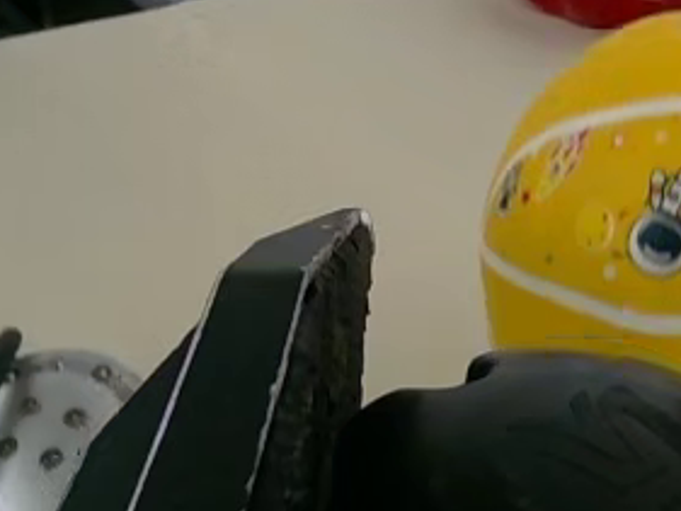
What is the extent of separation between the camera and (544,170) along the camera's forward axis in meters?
0.28

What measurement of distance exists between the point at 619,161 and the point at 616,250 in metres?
0.03

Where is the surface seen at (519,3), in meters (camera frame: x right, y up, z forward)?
(0.153, 0.216, 0.792)

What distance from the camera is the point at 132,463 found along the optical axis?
64 mm

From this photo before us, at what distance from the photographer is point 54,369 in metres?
0.28

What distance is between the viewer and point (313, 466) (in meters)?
0.07

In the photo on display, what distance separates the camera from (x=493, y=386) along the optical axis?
0.08 m

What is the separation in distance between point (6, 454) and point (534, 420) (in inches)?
8.44

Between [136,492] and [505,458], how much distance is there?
0.03 metres

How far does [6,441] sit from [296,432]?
0.21 metres

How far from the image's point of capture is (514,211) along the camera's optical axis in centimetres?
29.1

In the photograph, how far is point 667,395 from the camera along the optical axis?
7.7 cm

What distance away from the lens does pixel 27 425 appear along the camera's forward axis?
26.4cm

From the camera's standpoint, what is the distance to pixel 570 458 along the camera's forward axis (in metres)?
0.07

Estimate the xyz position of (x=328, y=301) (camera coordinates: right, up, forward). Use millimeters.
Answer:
(-1, -4, 81)

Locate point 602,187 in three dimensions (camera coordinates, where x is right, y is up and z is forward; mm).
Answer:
(73, 19, 260)
